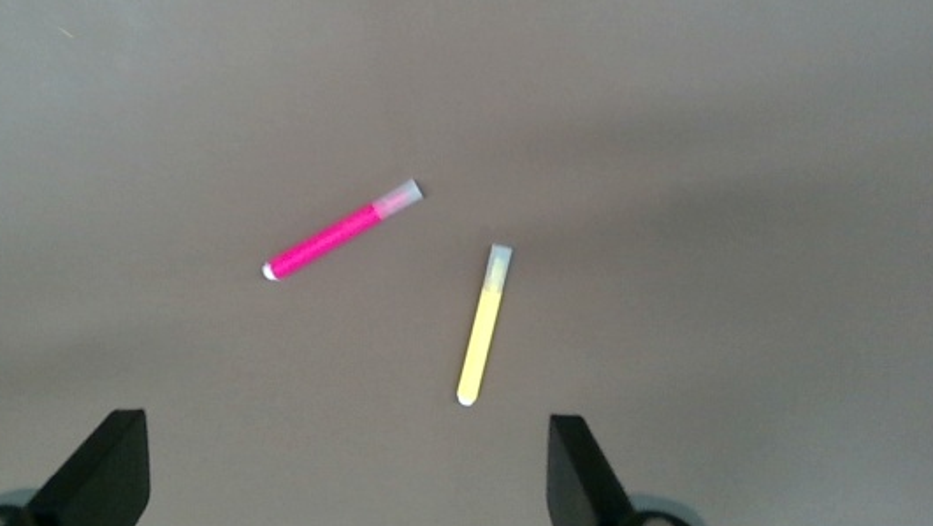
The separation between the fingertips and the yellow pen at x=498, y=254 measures 37 cm.
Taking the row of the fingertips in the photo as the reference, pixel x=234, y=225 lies above it.
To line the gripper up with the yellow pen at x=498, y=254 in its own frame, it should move 9 cm to the right and 4 cm down.
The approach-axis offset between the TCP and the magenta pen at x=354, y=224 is 35 cm.
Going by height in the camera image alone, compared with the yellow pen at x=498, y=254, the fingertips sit lower.
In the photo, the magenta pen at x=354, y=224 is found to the left of the gripper.
